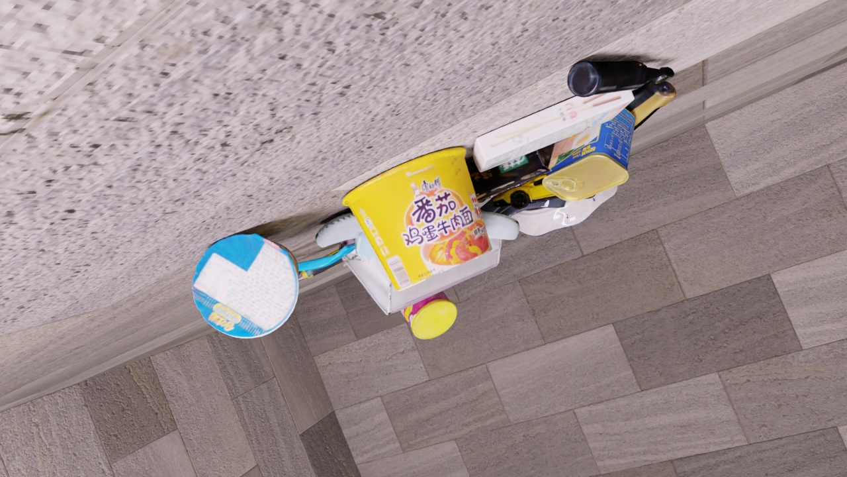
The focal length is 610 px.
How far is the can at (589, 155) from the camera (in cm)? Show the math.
Edges: (542, 184), (632, 138)
Physical size parallel to the image plane ≈ 11.8 cm
Size in the image = √((632 - 542)² + (184 - 138)²) = 101 px
Depth = focal length · physical size / size in the image = 610 · 11.8 / 101 = 71.3 cm
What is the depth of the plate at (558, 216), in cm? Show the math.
Edges: (512, 216), (617, 189)
Physical size parallel to the image plane ≈ 19.2 cm
Size in the image = √((617 - 512)² + (216 - 189)²) = 108 px
Depth = focal length · physical size / size in the image = 610 · 19.2 / 108 = 108.4 cm
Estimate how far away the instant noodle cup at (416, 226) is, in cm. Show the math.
Edges: (342, 203), (466, 149)
Physical size parallel to the image plane ≈ 13.8 cm
Size in the image = √((466 - 342)² + (203 - 149)²) = 135 px
Depth = focal length · physical size / size in the image = 610 · 13.8 / 135 = 62.4 cm
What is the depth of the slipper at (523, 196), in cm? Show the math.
Edges: (482, 210), (558, 197)
Physical size parallel to the image plane ≈ 12.4 cm
Size in the image = √((558 - 482)² + (210 - 197)²) = 77 px
Depth = focal length · physical size / size in the image = 610 · 12.4 / 77 = 98.2 cm
